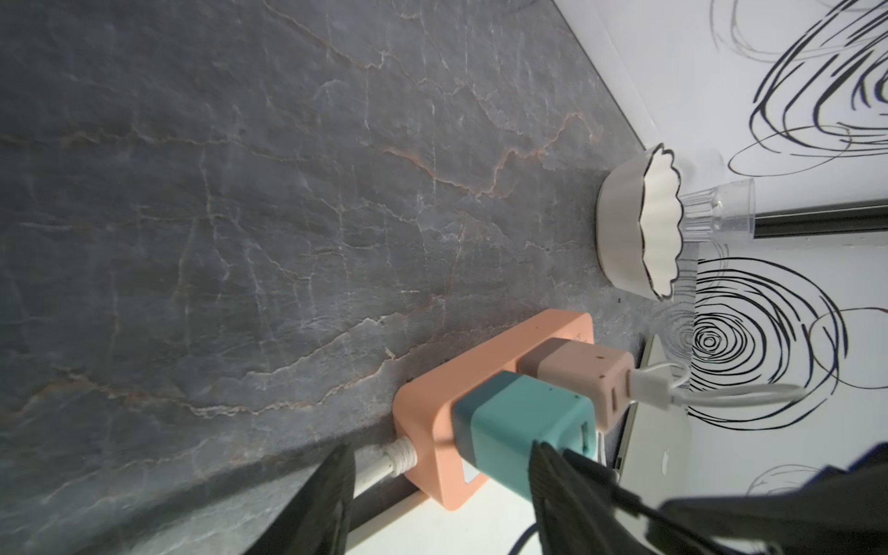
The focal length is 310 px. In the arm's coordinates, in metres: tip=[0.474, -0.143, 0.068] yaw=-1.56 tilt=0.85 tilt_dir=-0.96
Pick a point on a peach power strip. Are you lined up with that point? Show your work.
Peach power strip: pixel (422, 423)
Where the gripper would land, going straight down: (350, 399)
Gap right in the image ≈ 0.022 m
Gap up in the image ≈ -0.008 m
Image right, in the arm's axes = (cos(yaw), sin(yaw)) = (cos(-1.56), sin(-1.56)) = (0.011, -1.000)
Image up, in the arm's axes = (-sin(yaw), cos(yaw)) = (1.000, 0.011)
Move = gap right × image right + gap up × image up = 0.022 × (0.011, -1.000) + (-0.008) × (1.000, 0.011) = (-0.008, -0.022) m
New position = tip + move = (0.474, -0.143) + (-0.008, -0.022) = (0.466, -0.165) m
Distance to move = √((-0.008)² + (-0.022)²) = 0.023 m
Lined up (within 0.02 m)? 0.023 ≥ 0.02, so no
